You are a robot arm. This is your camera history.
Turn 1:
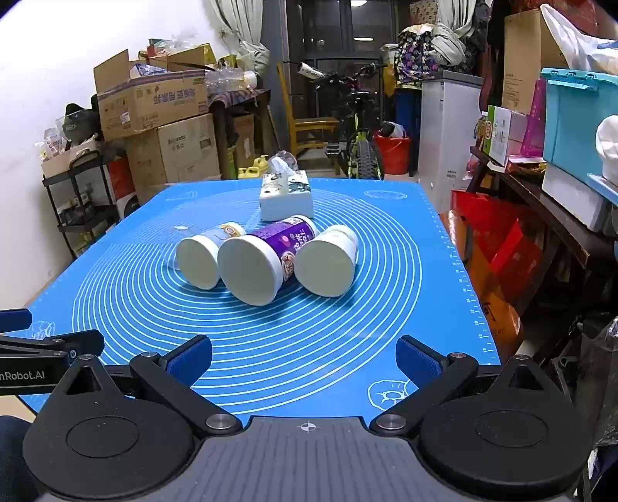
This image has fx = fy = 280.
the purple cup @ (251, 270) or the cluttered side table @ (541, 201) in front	purple cup
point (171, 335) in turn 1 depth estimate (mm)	292
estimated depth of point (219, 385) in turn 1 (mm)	241
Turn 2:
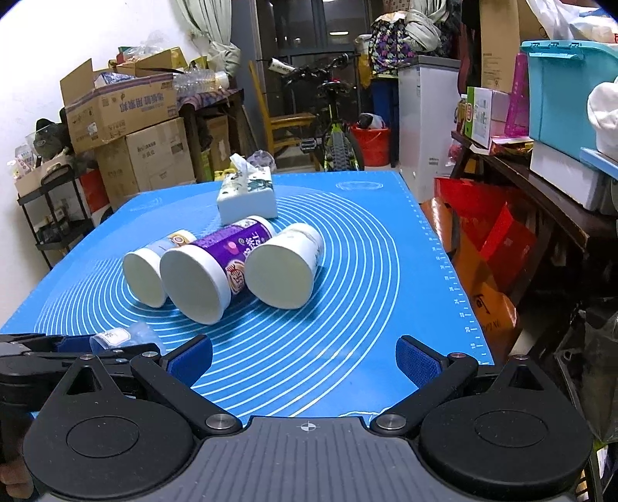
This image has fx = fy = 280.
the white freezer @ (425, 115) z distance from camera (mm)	1213
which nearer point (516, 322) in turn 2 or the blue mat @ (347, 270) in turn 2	blue mat @ (347, 270) in turn 2
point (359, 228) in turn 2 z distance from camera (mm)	404
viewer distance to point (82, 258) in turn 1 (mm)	452
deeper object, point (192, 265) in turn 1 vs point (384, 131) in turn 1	point (384, 131) in turn 1
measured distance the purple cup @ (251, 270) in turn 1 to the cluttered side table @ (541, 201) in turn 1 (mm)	745
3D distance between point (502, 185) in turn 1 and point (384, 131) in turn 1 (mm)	1236
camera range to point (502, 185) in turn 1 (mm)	1029
